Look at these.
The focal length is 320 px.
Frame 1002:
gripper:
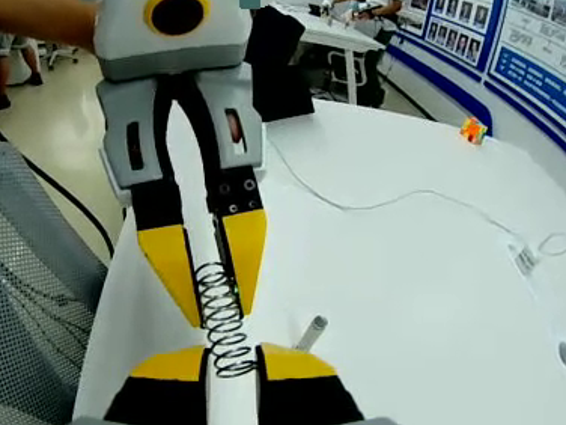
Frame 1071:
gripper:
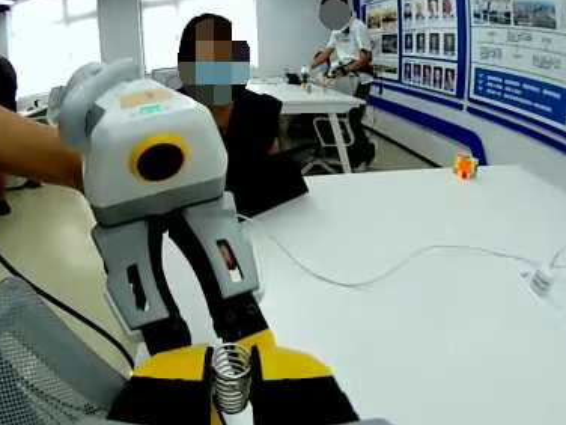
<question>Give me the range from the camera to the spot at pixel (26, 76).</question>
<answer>3.463 meters</answer>
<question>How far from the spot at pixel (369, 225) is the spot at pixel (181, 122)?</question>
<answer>0.498 meters</answer>
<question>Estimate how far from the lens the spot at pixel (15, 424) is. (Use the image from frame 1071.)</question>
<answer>0.142 meters</answer>
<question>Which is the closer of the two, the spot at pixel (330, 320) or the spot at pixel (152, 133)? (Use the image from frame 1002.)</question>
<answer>The spot at pixel (152, 133)</answer>
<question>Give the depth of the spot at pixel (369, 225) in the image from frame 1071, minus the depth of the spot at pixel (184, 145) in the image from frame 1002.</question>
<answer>0.099 meters</answer>
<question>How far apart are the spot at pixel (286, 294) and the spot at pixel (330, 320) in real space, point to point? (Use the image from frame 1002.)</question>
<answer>0.051 meters</answer>
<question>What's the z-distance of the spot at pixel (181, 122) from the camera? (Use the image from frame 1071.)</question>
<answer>0.129 meters</answer>
